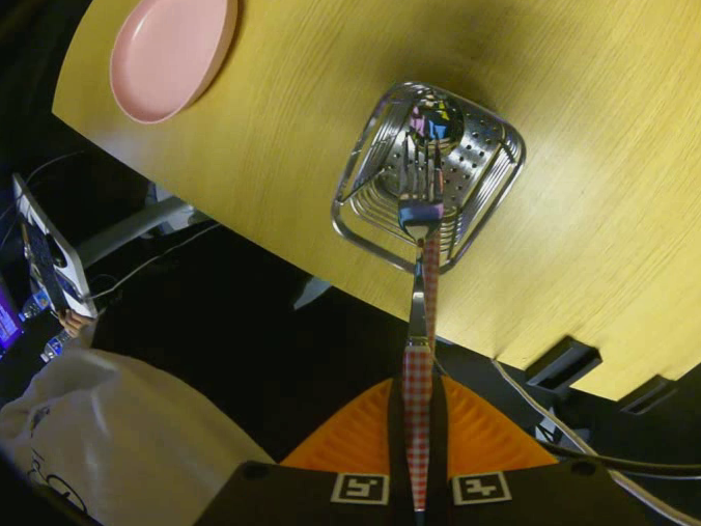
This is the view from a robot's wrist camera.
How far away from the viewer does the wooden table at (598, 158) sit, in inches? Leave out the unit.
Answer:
7.6
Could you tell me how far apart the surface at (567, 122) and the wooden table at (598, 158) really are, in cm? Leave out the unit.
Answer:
4.0
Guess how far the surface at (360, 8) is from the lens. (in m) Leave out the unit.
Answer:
0.192
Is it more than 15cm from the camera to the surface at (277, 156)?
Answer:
yes
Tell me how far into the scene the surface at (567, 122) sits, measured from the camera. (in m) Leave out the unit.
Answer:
0.188
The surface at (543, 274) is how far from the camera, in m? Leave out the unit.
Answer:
0.268
